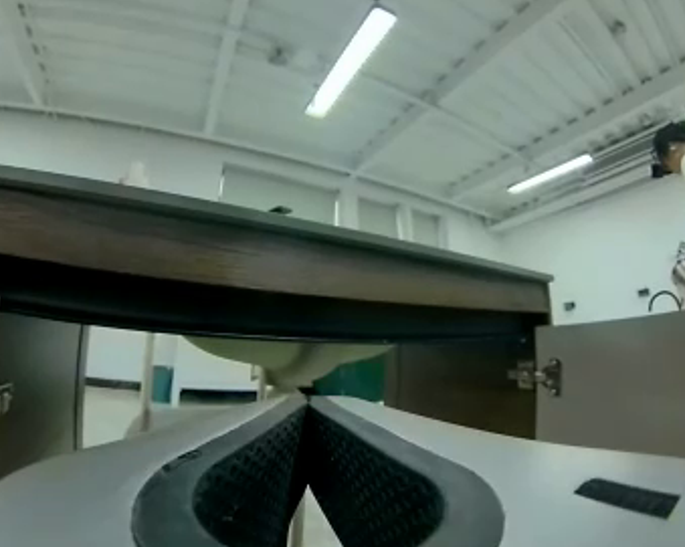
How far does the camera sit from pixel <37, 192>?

0.13 m

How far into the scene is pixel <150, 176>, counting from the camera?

2.63 m

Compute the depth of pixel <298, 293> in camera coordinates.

0.24 m

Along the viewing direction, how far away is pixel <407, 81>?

2.48 m

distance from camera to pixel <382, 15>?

1.51 m

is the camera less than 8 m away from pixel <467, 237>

Yes

